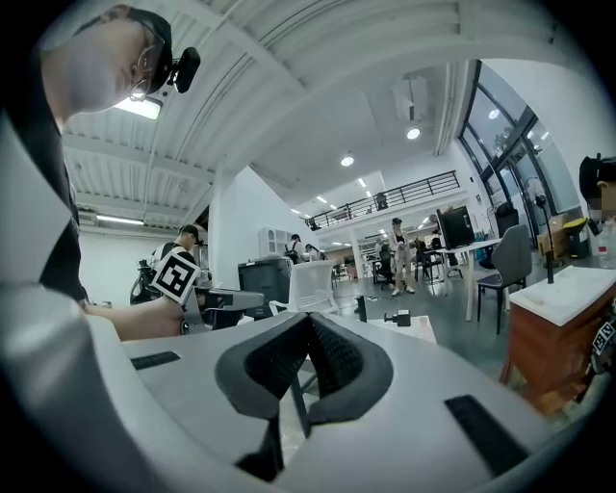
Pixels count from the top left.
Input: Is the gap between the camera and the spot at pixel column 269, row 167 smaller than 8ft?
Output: no
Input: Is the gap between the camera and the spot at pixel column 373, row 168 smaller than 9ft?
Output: no
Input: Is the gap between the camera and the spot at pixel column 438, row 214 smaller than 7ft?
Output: yes
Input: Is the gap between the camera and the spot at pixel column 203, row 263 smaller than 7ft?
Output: no
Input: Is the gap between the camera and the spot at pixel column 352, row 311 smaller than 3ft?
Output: no
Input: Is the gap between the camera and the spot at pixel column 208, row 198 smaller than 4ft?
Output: no
